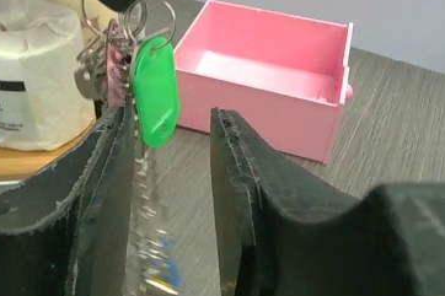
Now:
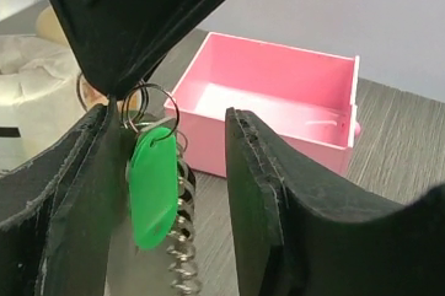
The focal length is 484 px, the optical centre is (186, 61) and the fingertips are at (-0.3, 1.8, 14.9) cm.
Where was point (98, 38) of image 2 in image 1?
out of view
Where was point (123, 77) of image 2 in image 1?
out of view
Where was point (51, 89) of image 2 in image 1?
[55, 44]
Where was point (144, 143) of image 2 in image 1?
[144, 52]
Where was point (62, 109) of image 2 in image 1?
[66, 65]
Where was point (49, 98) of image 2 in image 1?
[54, 54]
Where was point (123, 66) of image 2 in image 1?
out of view
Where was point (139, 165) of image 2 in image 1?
[140, 74]
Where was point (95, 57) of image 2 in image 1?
out of view
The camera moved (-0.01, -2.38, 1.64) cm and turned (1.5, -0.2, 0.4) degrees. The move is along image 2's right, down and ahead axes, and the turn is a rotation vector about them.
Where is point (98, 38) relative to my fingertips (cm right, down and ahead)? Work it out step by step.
In image 1: out of view, so can't triangulate
Depth by eye ≈ 13.0 cm
Right of the camera = (x − centre x) × depth / focal length = (98 − 186) × 13.0 / 484 = -2.4 cm
Down from the camera = (y − centre y) × depth / focal length = (38 − 61) × 13.0 / 484 = -0.6 cm
Offset = (right, down, depth) − fingertips = (-2.4, -0.6, 13.0) − (-0.3, 1.8, 14.9) = (-2.1, -2.4, -1.9) cm
Is that point where the fingertips would close? no
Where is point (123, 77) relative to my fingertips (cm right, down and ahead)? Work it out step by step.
In image 1: out of view, so can't triangulate
Depth by eye ≈ 13.6 cm
Right of the camera = (x − centre x) × depth / focal length = (123 − 186) × 13.6 / 484 = -1.8 cm
Down from the camera = (y − centre y) × depth / focal length = (77 − 61) × 13.6 / 484 = 0.4 cm
Offset = (right, down, depth) − fingertips = (-1.8, 0.4, 13.6) − (-0.3, 1.8, 14.9) = (-1.5, -1.4, -1.3) cm
Is that point where the fingertips would close? no
